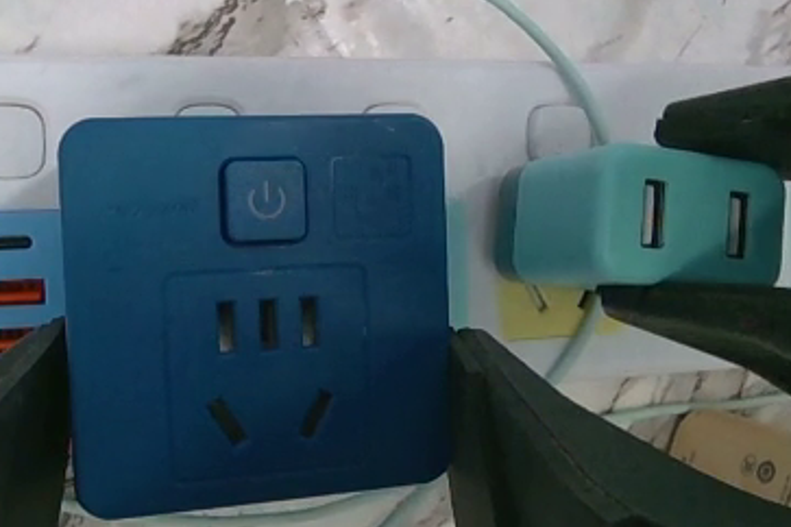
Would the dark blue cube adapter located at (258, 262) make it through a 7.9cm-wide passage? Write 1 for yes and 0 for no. 1
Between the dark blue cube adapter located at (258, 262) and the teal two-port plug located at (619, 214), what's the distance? The 3D distance between the dark blue cube adapter located at (258, 262) and the teal two-port plug located at (619, 214) comes to 6.9cm.
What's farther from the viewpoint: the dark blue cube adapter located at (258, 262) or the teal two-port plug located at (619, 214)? In this photo, of the dark blue cube adapter located at (258, 262) and the teal two-port plug located at (619, 214), the more distant one is the teal two-port plug.
